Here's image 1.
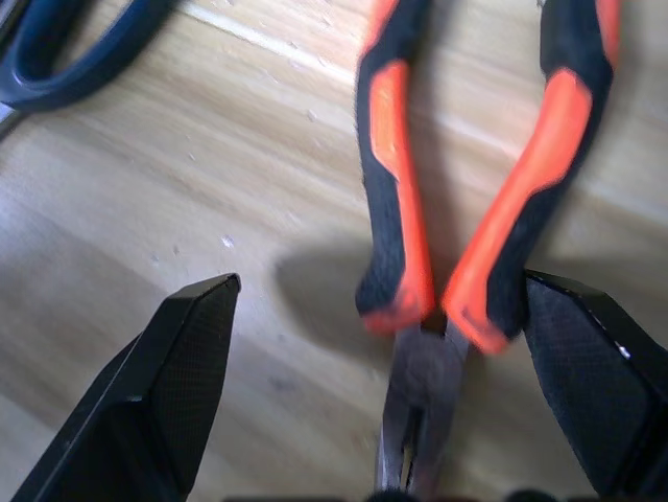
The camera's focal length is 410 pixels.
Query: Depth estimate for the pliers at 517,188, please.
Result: About 90mm
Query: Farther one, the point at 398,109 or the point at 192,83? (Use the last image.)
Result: The point at 192,83
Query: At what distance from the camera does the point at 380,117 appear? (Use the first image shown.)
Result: About 99mm
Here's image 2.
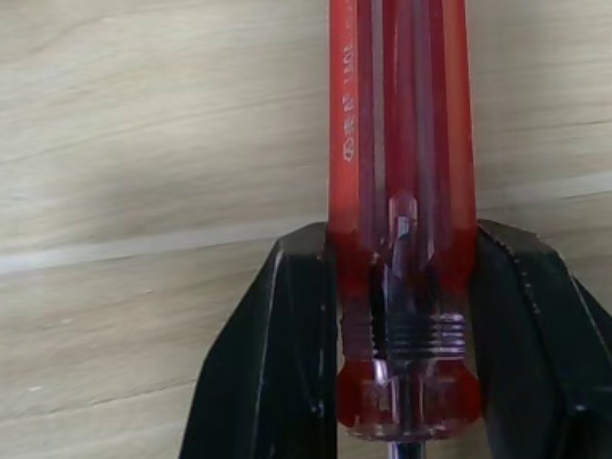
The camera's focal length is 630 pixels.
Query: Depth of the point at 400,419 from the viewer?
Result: About 89mm
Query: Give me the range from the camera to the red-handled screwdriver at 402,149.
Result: About 89mm
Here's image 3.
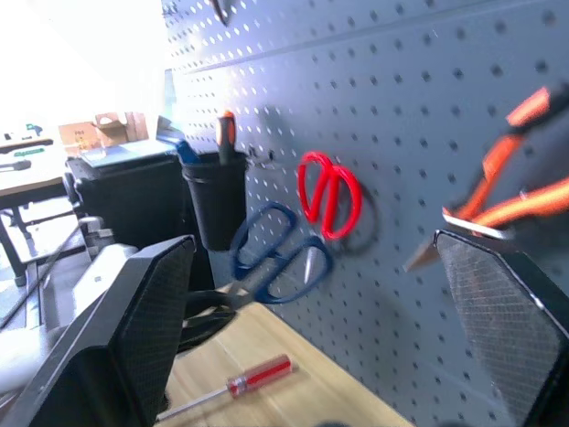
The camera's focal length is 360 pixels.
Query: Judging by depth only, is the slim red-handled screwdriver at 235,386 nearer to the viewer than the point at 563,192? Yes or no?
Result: No
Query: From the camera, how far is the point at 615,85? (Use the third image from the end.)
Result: About 105mm
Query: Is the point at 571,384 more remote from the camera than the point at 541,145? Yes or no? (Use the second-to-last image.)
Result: No
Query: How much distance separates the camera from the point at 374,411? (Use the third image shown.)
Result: About 412mm
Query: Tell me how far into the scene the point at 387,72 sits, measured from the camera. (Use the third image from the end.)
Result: About 102mm
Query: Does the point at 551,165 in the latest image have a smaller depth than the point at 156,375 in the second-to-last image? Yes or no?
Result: No
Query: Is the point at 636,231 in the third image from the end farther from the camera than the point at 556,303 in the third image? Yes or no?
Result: Yes
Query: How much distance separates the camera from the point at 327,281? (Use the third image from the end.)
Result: About 114mm
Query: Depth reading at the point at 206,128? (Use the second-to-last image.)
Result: About 116mm
